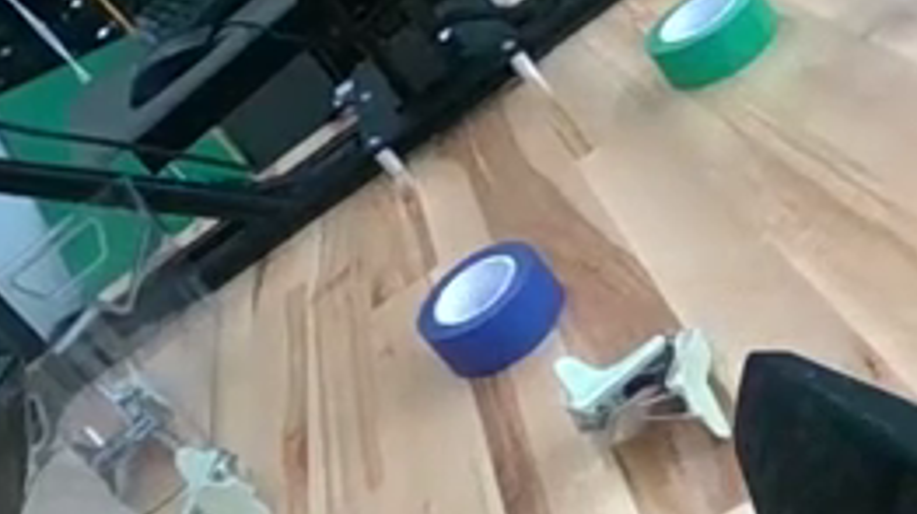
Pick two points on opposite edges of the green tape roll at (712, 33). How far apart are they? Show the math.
True size ≈ 5.9 cm
Edges: (659, 69), (764, 0)
Apparent size = √((764 − 659)² + (69 − 0)²) = 126 px
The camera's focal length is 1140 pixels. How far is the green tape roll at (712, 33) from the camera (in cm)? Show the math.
Depth = focal length × true size / apparent size = 1140 × 5.9 / 126 = 53.4 cm
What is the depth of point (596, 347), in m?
0.450
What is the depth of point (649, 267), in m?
0.470
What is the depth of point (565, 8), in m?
0.750
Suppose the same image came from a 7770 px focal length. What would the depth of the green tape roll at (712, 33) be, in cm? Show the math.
Depth = focal length × true size / apparent size = 7770 × 5.9 / 126 = 363.8 cm
